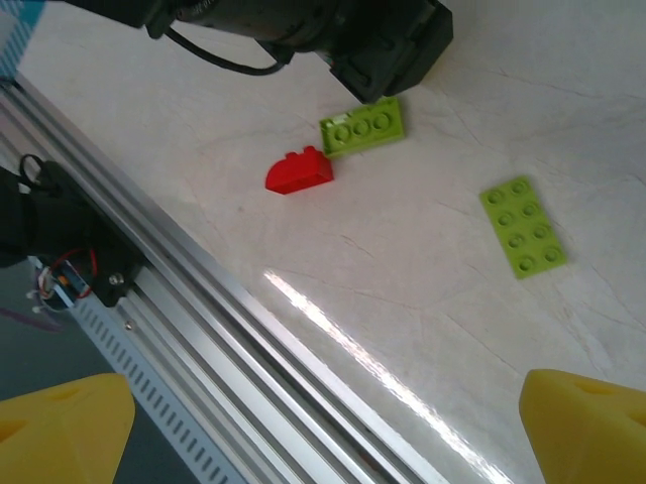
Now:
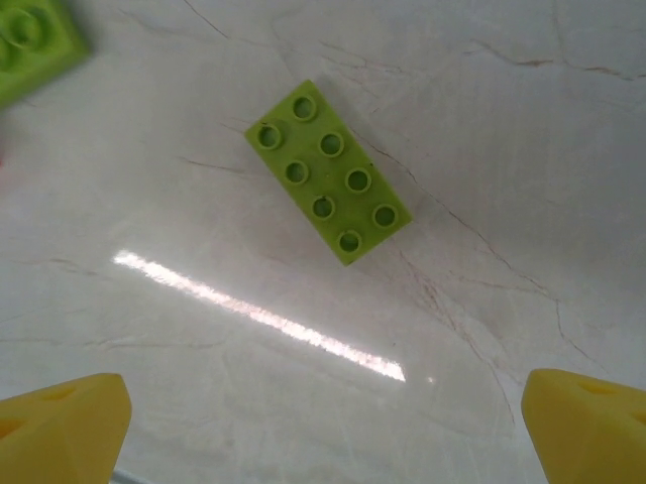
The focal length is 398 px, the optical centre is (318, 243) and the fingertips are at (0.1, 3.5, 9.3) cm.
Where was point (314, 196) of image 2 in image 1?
[511, 234]
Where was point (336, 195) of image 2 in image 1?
[524, 237]
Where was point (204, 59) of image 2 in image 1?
[464, 153]
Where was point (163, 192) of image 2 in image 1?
[417, 214]
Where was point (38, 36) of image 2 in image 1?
[385, 126]
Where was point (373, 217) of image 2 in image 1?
[544, 254]
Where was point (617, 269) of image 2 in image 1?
out of view
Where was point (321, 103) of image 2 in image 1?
[529, 188]
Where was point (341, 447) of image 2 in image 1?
[479, 398]
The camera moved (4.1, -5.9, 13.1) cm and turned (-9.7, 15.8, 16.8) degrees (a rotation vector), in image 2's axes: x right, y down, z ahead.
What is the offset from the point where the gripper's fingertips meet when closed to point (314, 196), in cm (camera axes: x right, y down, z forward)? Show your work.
In image 1: (511, 234)
Lens distortion: small
Without the rotation = (511, 234) rotated by (9.7, -15.8, -16.8) degrees = (374, 133)
Disparity in y = 133 - 196 = -63 px
Pixels from centre = 133 - 243 = -110 px
Depth = (focal length · move down - pixels from centre · move ahead) / disparity = (398 · (-5.9) - (-110) · 13.1) / (-63) = (-2348.2 - (-1441)) / (-63) = -907.2 / (-63) = 14.4 cm
Right of the camera = (x - centre x) · depth / focal length = (314 - 318) · 14.4 / 398 = -0.1 cm
Down from the camera = (y - centre y) · depth / focal length = (196 - 243) · 14.4 / 398 = -1.7 cm
From the fingertips = (right, down, depth) - fingertips = (-0.1, -1.7, 14.4) - (0.1, 3.5, 9.3) = (-0.2, -5.2, 5.1) cm
If I closed now, would that point be between the fingertips? no
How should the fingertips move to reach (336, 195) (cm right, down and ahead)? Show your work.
In image 1: (524, 237)
Lens distortion: small
Without the rotation = (524, 237) rotated by (9.7, -15.8, -16.8) degrees = (385, 133)
Disparity in y = 133 - 195 = -62 px
Pixels from centre = 133 - 243 = -110 px
Depth = (focal length · move down - pixels from centre · move ahead) / disparity = (398 · (-5.9) - (-110) · 13.1) / (-62) = (-2348.2 - (-1441)) / (-62) = -907.2 / (-62) = 14.6 cm
Right of the camera = (x - centre x) · depth / focal length = (336 - 318) · 14.6 / 398 = 0.7 cm
Down from the camera = (y - centre y) · depth / focal length = (195 - 243) · 14.6 / 398 = -1.8 cm
From the fingertips = (right, down, depth) - fingertips = (0.7, -1.8, 14.6) - (0.1, 3.5, 9.3) = (0.6, -5.3, 5.3) cm
If I closed now, would that point be between the fingertips? no
